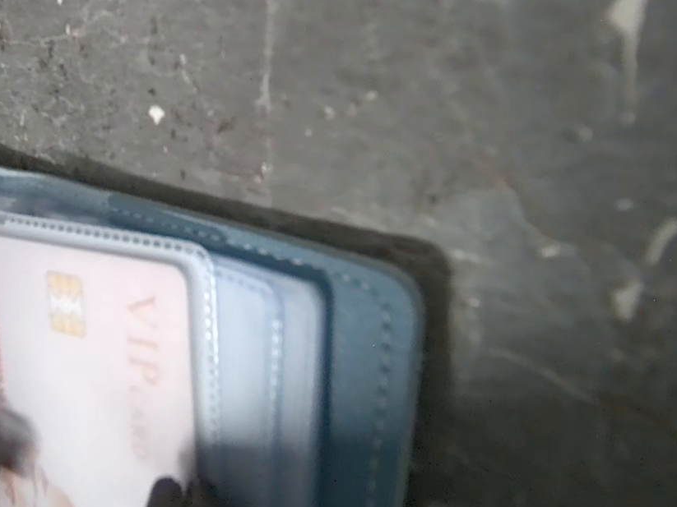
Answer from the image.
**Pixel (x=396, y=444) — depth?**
About 0.079 metres.

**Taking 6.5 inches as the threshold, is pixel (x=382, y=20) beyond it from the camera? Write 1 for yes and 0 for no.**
0

